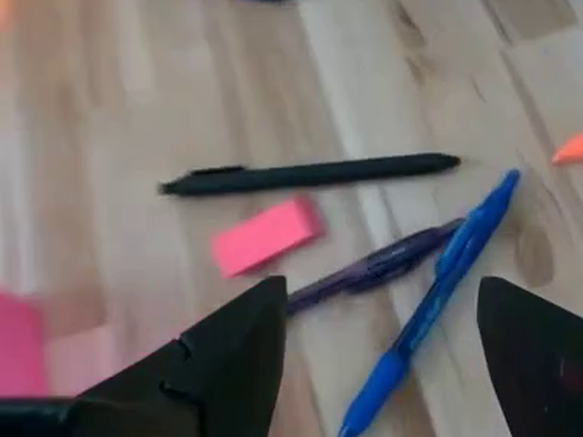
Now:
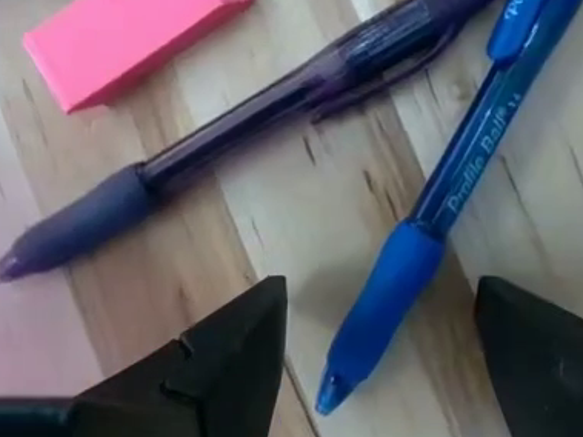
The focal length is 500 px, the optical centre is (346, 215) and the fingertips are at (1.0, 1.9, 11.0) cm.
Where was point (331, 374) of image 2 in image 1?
[346, 427]
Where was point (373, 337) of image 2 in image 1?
[368, 409]
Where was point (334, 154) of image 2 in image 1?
[358, 312]
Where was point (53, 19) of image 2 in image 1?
[228, 233]
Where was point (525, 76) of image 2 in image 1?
[450, 286]
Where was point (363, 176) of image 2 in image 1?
[371, 324]
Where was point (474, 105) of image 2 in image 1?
[426, 296]
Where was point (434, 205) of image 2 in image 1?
[403, 344]
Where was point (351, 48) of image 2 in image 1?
[370, 263]
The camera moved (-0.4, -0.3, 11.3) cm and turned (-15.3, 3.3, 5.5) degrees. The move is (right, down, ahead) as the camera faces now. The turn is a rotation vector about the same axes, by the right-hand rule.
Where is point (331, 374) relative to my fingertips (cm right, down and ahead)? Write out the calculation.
Match in image 1: (346, 427)
Lens distortion: small
Without the rotation = (346, 427) rotated by (15.3, -3.3, -5.5) degrees = (331, 283)
Parallax in y = 283 - 374 = -91 px
Pixels from centre = 283 - 215 = 68 px
Depth = (focal length * move down - pixels from centre * move ahead) / parallax = (500 * (-0.3) - 68 * 11.3) / (-91) = (-150 - 768.4) / (-91) = -918.4 / (-91) = 10.1 cm
Right of the camera = (x - centre x) * depth / focal length = (331 - 346) * 10.1 / 500 = -0.3 cm
Down from the camera = (y - centre y) * depth / focal length = (374 - 215) * 10.1 / 500 = 3.2 cm
Offset = (right, down, depth) - fingertips = (-0.3, 3.2, 10.1) - (1.0, 1.9, 11.0) = (-1.3, 1.3, -0.9) cm
Between the fingers? yes
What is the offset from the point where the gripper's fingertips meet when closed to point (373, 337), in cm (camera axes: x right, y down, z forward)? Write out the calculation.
Match in image 1: (368, 409)
Lens distortion: small
Without the rotation = (368, 409) rotated by (15.3, -3.3, -5.5) degrees = (350, 265)
Parallax in y = 265 - 337 = -72 px
Pixels from centre = 265 - 215 = 50 px
Depth = (focal length * move down - pixels from centre * move ahead) / parallax = (500 * (-0.3) - 50 * 11.3) / (-72) = (-150 - 565) / (-72) = -715 / (-72) = 9.9 cm
Right of the camera = (x - centre x) * depth / focal length = (373 - 346) * 9.9 / 500 = 0.5 cm
Down from the camera = (y - centre y) * depth / focal length = (337 - 215) * 9.9 / 500 = 2.4 cm
Offset = (right, down, depth) - fingertips = (0.5, 2.4, 9.9) - (1.0, 1.9, 11.0) = (-0.5, 0.5, -1.1) cm
Between the fingers? yes
